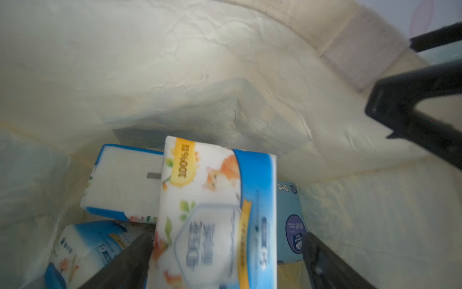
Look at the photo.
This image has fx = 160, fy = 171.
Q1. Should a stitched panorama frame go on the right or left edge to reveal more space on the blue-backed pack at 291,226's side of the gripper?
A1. right

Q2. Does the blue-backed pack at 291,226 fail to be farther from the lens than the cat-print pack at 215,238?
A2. no

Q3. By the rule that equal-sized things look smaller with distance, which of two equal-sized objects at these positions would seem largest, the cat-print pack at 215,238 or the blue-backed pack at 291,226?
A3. the cat-print pack

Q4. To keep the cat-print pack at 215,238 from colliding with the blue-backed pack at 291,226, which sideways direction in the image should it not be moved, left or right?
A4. right

